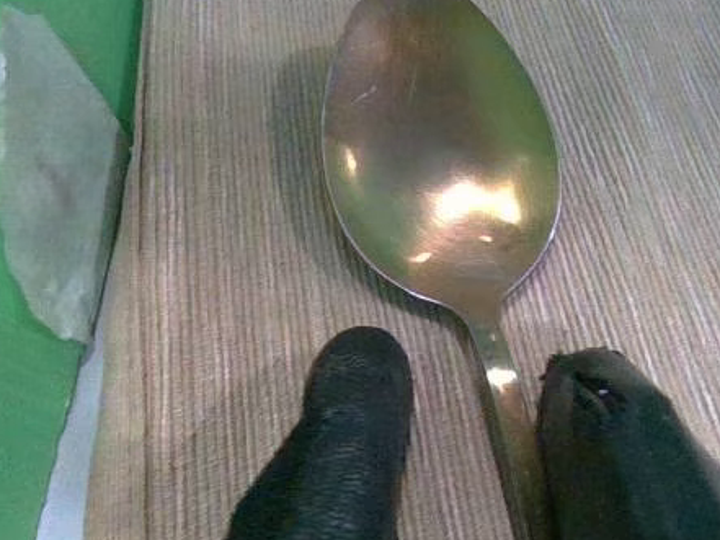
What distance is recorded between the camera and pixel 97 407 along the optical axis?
0.357 feet

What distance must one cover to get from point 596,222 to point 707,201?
22 millimetres

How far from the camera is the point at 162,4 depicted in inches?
5.81

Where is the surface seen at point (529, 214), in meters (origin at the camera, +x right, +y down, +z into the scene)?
(0.030, -0.010, 0.115)

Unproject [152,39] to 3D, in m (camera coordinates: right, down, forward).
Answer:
(-0.042, -0.047, 0.144)

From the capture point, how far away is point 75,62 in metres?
0.119

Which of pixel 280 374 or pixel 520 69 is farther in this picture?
pixel 520 69

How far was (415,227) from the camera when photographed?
0.380 ft

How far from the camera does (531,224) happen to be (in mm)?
115

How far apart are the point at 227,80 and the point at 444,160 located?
0.048 m

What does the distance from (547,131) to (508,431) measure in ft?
0.188

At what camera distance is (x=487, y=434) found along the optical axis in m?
0.101

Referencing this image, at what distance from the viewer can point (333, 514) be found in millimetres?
60

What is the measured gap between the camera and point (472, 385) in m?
0.107

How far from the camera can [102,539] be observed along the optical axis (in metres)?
0.099

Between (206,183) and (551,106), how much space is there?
0.066 m

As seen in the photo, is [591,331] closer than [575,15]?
Yes

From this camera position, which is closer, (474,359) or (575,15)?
(474,359)

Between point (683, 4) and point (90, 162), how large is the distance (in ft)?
0.401

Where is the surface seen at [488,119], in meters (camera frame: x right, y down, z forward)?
(0.024, -0.027, 0.122)
